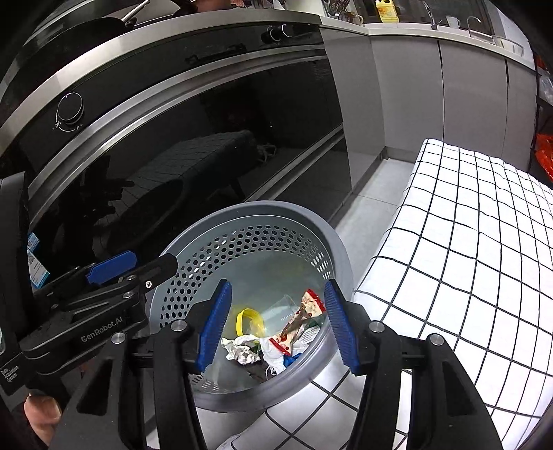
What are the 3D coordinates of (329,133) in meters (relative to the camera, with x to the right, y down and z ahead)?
(0.162, -0.323, 0.601)

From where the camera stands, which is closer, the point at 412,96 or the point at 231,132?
the point at 231,132

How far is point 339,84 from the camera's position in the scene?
1.841 feet

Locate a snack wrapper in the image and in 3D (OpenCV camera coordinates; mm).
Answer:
[294,328], at (28, 159, 343)

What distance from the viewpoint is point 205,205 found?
386 mm

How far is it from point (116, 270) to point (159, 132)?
0.228 meters

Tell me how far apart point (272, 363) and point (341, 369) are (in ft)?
0.732

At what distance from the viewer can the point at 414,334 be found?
0.457ft

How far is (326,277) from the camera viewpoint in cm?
26.6

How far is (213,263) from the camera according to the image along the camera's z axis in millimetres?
343

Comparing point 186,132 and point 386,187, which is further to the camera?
point 386,187

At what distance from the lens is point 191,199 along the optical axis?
1.181 ft

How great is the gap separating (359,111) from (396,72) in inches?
15.15

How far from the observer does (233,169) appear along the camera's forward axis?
40.3 centimetres

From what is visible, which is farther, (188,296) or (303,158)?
(303,158)

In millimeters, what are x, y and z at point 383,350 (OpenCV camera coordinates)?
(36, 39, 59)

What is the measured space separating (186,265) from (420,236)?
32.8cm

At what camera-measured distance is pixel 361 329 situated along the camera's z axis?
7.4 centimetres
